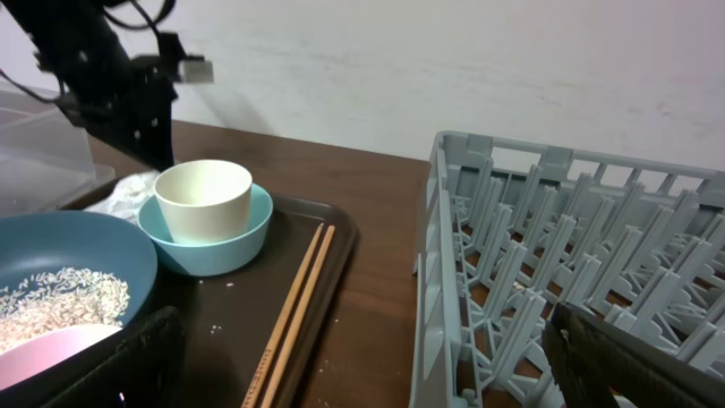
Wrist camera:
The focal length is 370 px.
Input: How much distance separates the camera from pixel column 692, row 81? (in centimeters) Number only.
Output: 49.4
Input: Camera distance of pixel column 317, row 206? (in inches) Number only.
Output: 17.2
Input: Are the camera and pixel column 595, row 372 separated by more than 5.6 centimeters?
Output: yes
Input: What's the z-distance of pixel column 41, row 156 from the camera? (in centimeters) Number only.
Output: 37.3
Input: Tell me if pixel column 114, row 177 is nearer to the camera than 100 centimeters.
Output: yes
